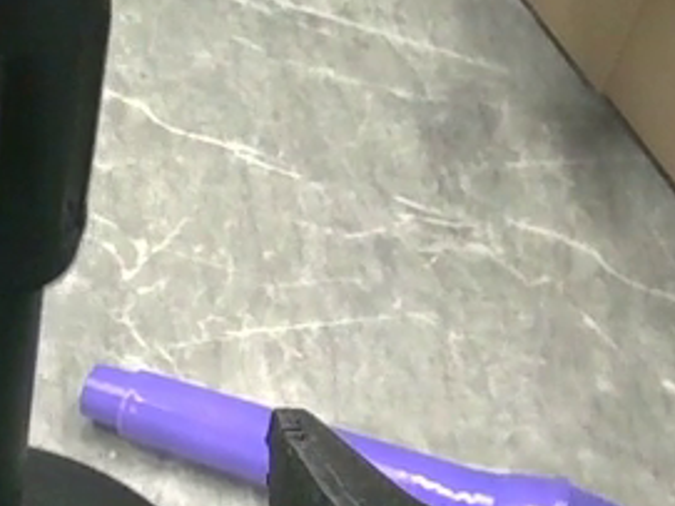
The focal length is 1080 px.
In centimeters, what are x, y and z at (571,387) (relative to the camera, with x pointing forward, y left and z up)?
(52.0, -10.2, -6.2)

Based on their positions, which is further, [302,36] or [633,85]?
[302,36]

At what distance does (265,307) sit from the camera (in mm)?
528

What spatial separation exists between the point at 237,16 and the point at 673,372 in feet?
0.965

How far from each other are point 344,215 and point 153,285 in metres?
0.103

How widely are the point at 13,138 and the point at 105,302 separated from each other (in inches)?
17.07

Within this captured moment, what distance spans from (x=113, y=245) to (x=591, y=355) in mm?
232

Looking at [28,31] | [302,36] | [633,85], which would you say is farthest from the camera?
[302,36]

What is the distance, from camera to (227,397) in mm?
476

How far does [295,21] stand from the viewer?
621mm

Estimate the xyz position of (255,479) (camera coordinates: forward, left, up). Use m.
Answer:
(0.466, 0.036, -0.098)

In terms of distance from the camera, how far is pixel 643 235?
22.22 inches

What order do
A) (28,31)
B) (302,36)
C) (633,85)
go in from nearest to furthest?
(28,31) → (633,85) → (302,36)

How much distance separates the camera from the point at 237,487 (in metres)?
0.481

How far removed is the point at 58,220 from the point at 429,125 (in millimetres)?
493

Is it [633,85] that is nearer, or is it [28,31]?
[28,31]

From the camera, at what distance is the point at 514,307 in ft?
1.768

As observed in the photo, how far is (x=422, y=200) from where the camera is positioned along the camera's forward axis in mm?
565

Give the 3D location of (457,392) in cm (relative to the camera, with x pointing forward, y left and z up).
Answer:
(51.4, -5.2, -6.4)

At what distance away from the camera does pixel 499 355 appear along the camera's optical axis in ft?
1.722

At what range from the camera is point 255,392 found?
505 mm

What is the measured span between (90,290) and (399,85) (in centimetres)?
20.2
